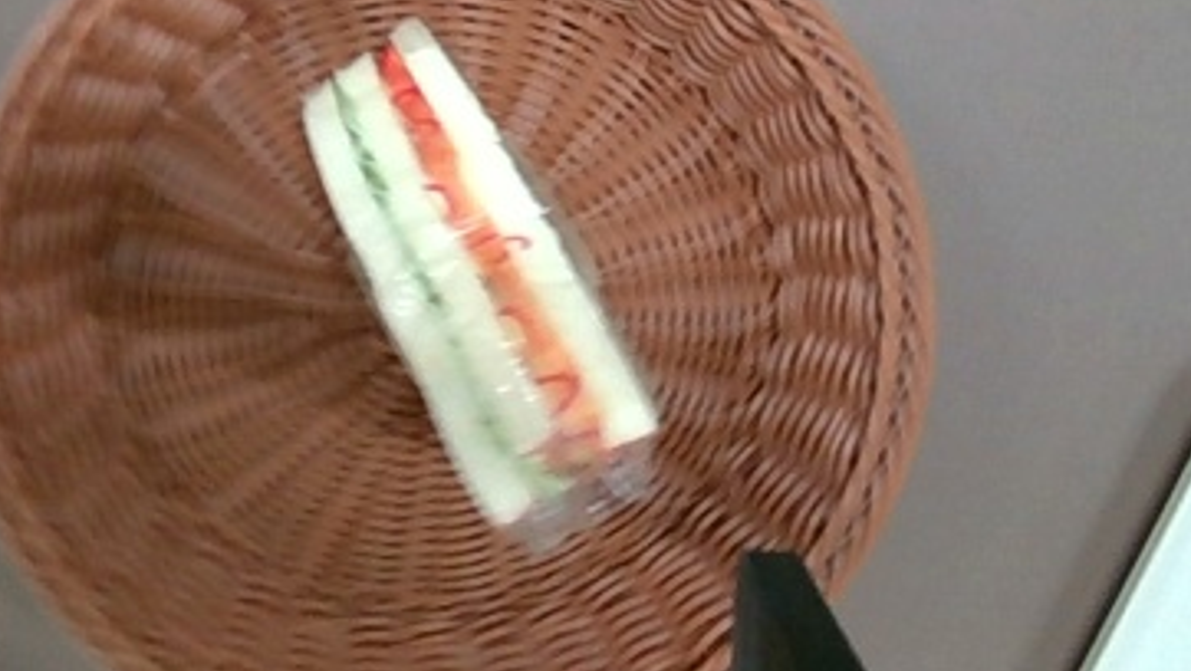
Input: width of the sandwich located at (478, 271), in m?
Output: 0.051 m
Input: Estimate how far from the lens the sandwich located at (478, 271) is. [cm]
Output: 33.0 cm
